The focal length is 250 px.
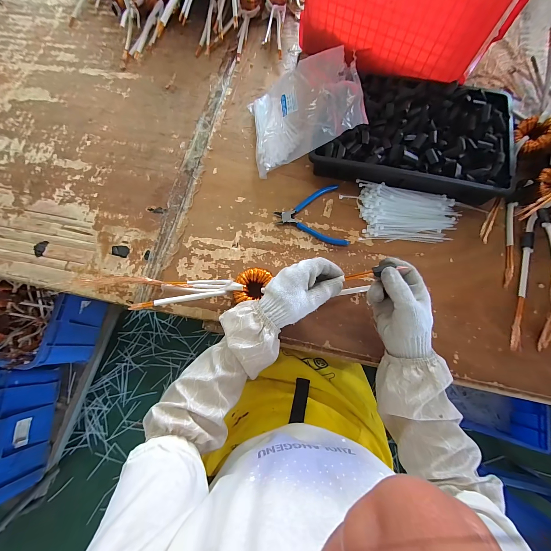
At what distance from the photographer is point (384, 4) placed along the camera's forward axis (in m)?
0.472

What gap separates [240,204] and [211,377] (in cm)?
33.2

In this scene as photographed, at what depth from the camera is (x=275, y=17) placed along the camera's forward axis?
0.630m

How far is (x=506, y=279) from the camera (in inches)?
18.01

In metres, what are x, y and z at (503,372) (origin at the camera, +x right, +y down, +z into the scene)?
(0.378, 0.161, 0.418)

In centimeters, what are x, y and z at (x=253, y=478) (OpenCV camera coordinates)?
(-2.2, 20.3, 25.2)

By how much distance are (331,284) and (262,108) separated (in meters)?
0.436

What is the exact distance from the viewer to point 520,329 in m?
0.417

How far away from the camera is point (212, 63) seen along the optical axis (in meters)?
0.625

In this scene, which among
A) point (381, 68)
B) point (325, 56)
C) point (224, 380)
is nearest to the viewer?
point (224, 380)

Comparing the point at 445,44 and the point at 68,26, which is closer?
the point at 445,44

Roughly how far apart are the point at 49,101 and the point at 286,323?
77.8cm

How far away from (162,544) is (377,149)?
0.612 metres

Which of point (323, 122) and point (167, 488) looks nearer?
point (167, 488)

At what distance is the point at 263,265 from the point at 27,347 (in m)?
0.861

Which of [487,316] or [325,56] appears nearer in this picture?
[487,316]

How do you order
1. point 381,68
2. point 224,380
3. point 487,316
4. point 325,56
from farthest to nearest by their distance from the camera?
point 381,68
point 325,56
point 487,316
point 224,380

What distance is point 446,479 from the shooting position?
0.313m

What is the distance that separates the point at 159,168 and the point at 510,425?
61.65 inches

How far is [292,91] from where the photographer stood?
0.483 m

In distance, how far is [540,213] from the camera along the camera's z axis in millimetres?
457

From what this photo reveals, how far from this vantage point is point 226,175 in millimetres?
535

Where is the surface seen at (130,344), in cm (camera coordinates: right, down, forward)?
(-65.9, 31.5, 114.7)
